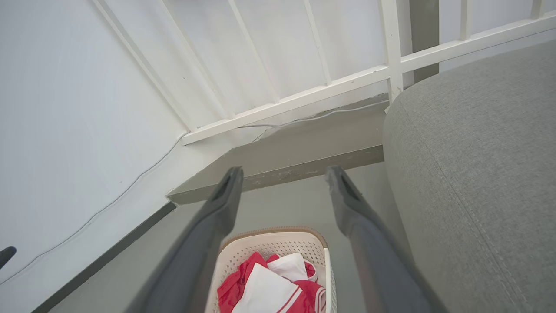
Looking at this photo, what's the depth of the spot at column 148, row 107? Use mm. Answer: Around 820 mm.
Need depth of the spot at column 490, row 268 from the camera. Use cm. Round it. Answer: The camera is 18 cm from the spot at column 490, row 268.
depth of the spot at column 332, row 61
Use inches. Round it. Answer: That's 36 in.
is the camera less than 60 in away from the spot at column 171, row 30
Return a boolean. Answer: True
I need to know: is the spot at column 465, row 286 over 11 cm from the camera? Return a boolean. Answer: True
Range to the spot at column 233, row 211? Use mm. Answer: Close to 90 mm.
